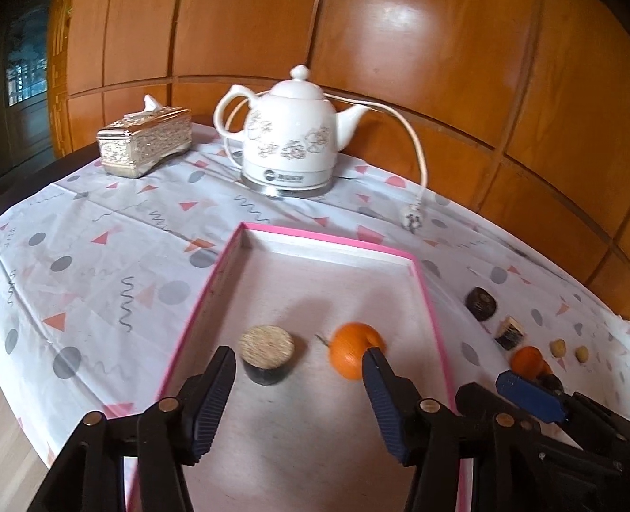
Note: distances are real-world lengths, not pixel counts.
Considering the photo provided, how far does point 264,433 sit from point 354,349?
0.270 feet

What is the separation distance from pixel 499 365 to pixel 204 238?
0.35 metres

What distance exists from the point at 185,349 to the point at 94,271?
0.544ft

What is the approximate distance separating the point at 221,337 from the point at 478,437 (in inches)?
7.18

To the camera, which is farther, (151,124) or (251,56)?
(251,56)

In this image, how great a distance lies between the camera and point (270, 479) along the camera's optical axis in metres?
0.12

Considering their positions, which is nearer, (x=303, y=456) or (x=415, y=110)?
(x=303, y=456)

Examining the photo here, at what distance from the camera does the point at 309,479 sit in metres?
0.12

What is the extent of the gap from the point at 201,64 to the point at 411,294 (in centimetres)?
65.2

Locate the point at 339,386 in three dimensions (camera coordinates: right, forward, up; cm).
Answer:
(1.9, 17.9, -9.3)

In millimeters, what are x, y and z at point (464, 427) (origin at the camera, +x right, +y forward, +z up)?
(49, 64, -53)

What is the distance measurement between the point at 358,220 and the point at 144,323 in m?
0.27

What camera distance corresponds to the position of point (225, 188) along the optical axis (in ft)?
1.21

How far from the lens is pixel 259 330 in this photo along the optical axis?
0.17 meters

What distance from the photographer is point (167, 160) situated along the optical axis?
451mm

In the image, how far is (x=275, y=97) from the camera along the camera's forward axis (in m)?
0.34

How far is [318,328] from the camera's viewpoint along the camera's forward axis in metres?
0.22

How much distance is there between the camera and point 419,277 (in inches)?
9.99

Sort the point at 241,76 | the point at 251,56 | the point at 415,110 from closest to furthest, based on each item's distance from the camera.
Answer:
the point at 415,110
the point at 251,56
the point at 241,76

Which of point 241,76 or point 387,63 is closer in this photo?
point 387,63

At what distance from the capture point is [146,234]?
10.88 inches

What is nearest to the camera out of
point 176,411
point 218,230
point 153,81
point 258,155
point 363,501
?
point 176,411

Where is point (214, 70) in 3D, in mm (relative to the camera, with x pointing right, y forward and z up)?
(-221, 487, 435)
